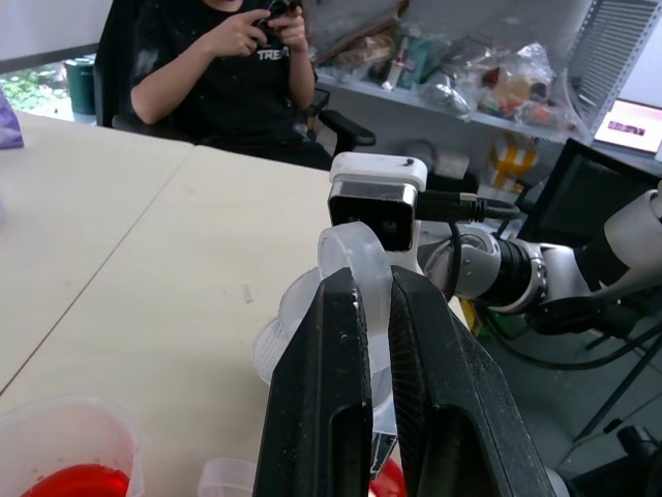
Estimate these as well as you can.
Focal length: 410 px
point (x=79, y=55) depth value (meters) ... 1.069
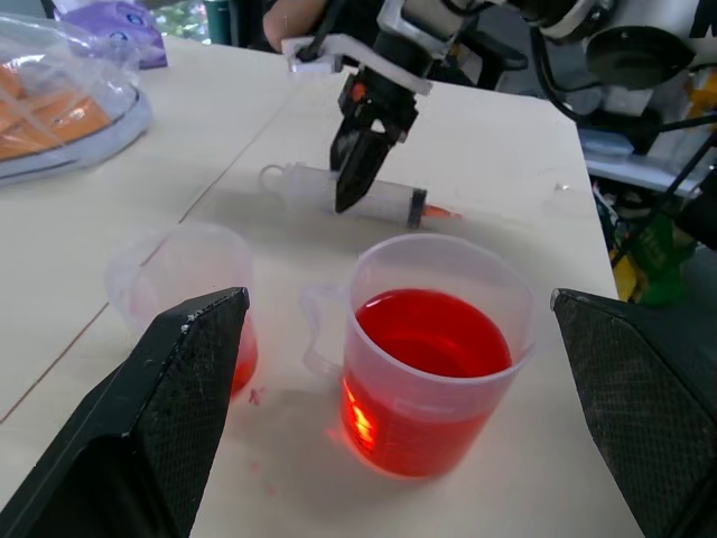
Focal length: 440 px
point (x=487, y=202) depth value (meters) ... 0.432
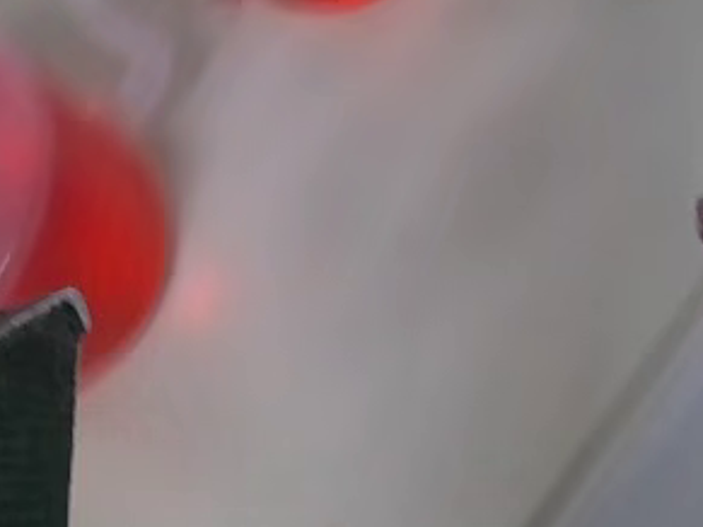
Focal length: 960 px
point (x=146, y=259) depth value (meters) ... 0.245
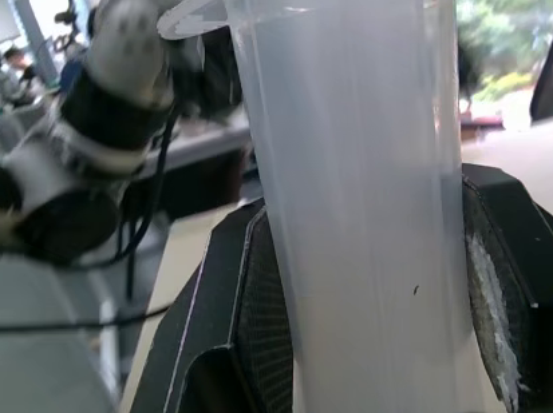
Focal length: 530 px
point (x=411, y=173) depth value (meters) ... 0.077
